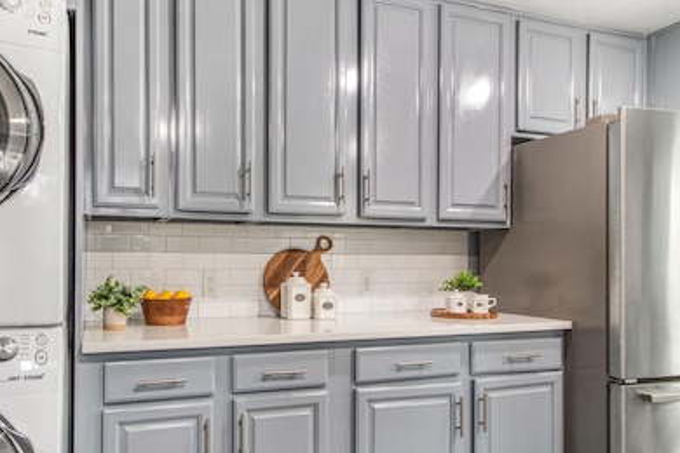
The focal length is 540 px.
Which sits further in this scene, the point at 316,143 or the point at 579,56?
the point at 579,56

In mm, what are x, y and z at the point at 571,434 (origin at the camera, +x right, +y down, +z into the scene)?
(1061, 980, 2637)

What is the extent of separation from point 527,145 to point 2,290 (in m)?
2.53

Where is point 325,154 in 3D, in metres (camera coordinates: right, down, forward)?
(-0.08, -0.33, 2.51)

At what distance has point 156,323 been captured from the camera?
2.25 metres

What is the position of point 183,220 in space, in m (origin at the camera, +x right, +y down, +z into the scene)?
(-0.70, -0.03, 2.32)

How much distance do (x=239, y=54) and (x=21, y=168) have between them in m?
1.18

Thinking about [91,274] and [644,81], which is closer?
[91,274]

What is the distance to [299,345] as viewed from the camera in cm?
206

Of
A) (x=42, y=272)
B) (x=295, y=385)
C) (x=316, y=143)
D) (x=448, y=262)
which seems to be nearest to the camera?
(x=42, y=272)

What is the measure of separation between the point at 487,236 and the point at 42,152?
2466 mm

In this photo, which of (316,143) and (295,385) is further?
(316,143)

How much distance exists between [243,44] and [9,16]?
1.07 metres

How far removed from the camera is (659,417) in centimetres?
248

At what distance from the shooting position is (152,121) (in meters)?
2.15

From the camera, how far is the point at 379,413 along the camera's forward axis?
2.20 metres

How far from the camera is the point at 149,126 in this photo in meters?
2.14

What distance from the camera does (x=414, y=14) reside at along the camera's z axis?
276cm

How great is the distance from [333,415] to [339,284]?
90 cm

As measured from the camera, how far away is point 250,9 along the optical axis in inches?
92.6

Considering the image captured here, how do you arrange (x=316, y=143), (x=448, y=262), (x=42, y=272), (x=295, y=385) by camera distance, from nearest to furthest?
(x=42, y=272), (x=295, y=385), (x=316, y=143), (x=448, y=262)

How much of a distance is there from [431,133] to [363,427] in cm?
146

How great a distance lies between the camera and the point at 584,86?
3248 millimetres
